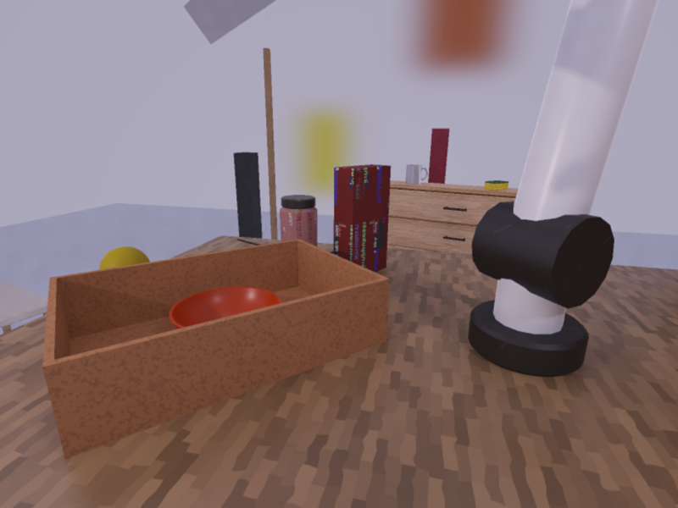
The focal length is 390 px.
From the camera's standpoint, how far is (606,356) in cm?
41.0

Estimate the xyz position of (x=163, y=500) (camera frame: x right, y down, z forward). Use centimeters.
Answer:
(-11.0, 15.6, 24.4)

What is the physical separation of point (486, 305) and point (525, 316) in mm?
67

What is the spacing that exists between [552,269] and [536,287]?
0.029m

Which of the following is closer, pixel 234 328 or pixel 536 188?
pixel 234 328

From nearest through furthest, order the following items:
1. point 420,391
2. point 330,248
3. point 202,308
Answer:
1. point 420,391
2. point 202,308
3. point 330,248

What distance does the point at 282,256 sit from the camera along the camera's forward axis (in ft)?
1.830

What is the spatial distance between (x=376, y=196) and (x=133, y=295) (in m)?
0.370

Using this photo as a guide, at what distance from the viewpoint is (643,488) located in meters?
0.255

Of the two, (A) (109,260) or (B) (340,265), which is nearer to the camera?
(B) (340,265)

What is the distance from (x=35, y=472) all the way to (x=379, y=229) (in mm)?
503

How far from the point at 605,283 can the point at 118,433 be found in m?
0.682

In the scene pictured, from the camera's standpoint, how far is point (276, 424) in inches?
12.18

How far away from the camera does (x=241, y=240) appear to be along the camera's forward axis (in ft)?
2.755

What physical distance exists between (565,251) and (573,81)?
15.0cm

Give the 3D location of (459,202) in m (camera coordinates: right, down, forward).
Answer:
(0.568, -0.241, 1.824)

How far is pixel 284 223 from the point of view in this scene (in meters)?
0.609

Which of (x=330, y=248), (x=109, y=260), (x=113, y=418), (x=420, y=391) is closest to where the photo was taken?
(x=113, y=418)

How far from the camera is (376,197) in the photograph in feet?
2.028

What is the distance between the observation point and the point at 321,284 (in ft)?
1.729

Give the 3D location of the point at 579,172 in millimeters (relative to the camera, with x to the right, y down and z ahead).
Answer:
(214, -73, 345)

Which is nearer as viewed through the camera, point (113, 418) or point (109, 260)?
point (113, 418)

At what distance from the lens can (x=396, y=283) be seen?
61.1 centimetres
